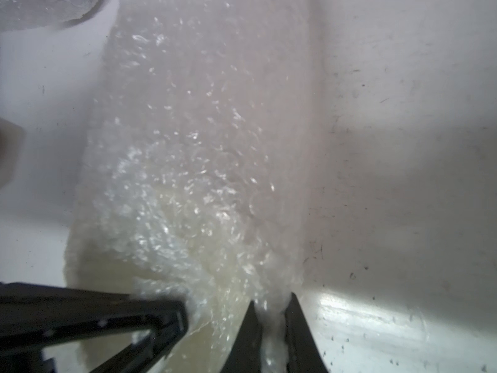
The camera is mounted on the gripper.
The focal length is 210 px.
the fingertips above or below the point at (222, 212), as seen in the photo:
below
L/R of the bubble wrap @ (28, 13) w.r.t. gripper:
left
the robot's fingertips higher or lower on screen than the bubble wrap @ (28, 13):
lower
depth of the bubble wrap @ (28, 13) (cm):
17.5
